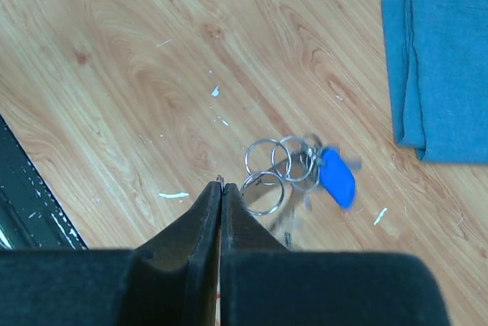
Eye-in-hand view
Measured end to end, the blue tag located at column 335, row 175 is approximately 7 cm.
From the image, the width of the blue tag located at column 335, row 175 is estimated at 4 cm.
